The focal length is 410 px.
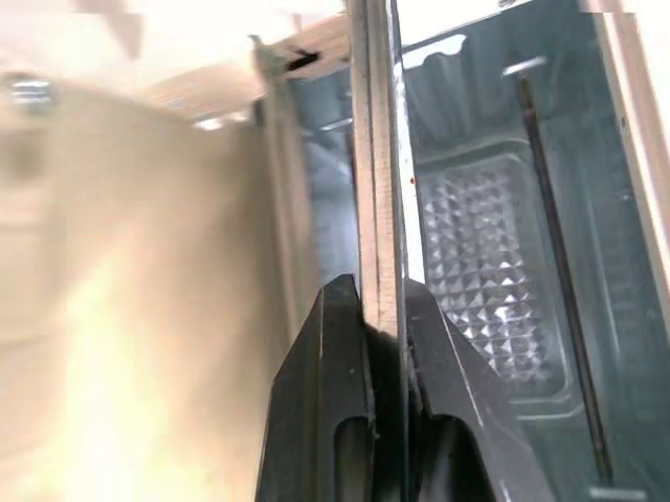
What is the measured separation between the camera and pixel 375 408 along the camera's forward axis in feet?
0.210

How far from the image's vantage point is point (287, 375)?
2.59 inches

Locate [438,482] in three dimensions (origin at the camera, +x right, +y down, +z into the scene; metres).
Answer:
(0.016, 0.034, 0.060)

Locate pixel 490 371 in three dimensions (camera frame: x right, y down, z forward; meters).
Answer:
(0.025, 0.019, 0.064)

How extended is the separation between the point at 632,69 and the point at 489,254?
205 millimetres

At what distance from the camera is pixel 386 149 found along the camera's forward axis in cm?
6.9

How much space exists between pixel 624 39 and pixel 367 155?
0.168m

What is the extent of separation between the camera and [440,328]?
70 mm

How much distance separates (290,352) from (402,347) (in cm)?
1.9

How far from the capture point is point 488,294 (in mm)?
361

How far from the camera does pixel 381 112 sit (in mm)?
71

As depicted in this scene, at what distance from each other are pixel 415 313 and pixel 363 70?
44mm

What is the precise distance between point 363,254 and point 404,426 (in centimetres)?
2.7

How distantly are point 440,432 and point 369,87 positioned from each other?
0.188 ft

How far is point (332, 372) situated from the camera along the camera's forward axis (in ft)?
0.203

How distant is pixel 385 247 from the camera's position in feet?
0.218

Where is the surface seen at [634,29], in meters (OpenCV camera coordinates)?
(0.124, -0.090, 0.166)

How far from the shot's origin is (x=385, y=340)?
0.066 m
